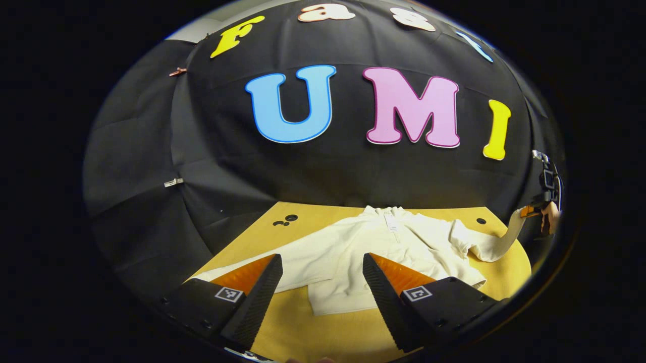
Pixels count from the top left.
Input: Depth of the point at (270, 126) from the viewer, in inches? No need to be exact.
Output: ~21 inches
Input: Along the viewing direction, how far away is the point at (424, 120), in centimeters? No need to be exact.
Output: ~41 centimeters
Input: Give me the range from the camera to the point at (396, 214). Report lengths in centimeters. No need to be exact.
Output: ~58 centimeters
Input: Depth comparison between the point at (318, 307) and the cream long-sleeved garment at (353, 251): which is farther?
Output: The cream long-sleeved garment at (353, 251)
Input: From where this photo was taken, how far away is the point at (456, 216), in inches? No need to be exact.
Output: ~20 inches
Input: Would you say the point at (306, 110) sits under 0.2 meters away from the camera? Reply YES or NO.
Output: NO
